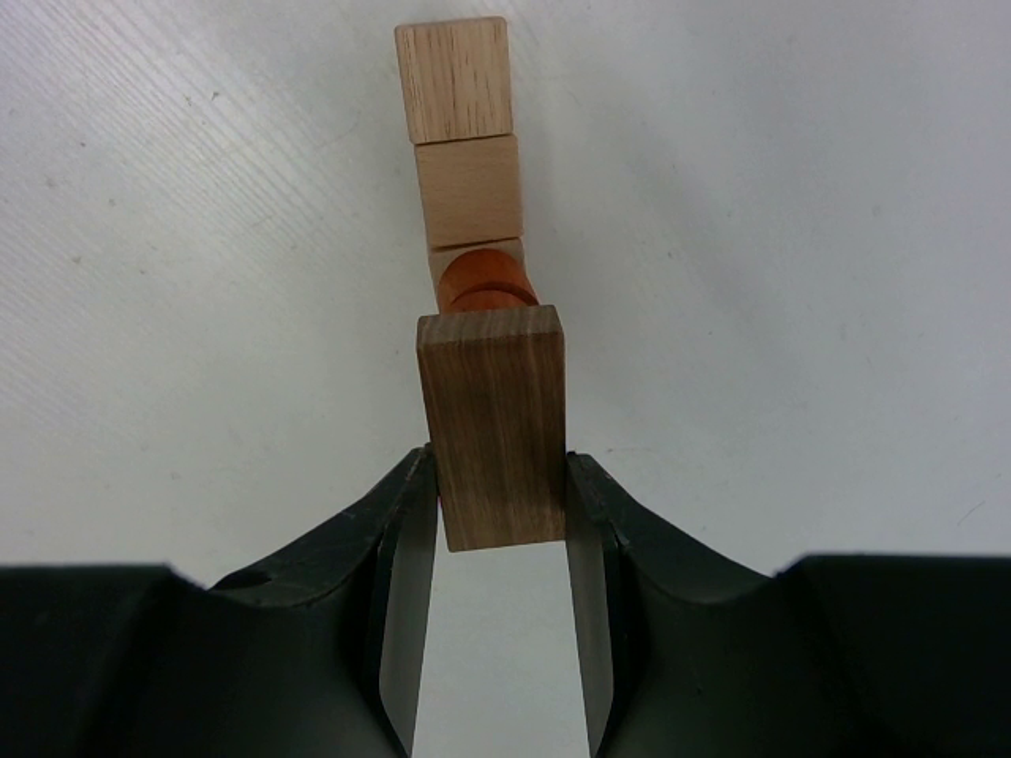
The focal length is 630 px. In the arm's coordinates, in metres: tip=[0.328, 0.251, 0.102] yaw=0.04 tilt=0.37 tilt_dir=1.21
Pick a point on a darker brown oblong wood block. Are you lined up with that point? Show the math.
Darker brown oblong wood block: pixel (493, 403)
Spot straight below the gripper: (500, 463)
Error right in the picture ~ -0.002 m
Error up in the picture ~ 0.021 m
Picture right, in the arm's axes = (cos(yaw), sin(yaw)) = (cos(0.04), sin(0.04)) = (0.999, 0.040)
Picture up, in the arm's axes = (-sin(yaw), cos(yaw)) = (-0.040, 0.999)
Move = error right * picture right + error up * picture up = -0.002 * (0.999, 0.040) + 0.021 * (-0.040, 0.999) = (-0.003, 0.021) m
Goal = tip + move = (0.328, 0.251) + (-0.003, 0.021) = (0.325, 0.272) m
Distance to move = sqrt((-0.003)**2 + 0.021**2) = 0.021 m
Lined up (within 0.02 m)? 0.021 >= 0.02, so no
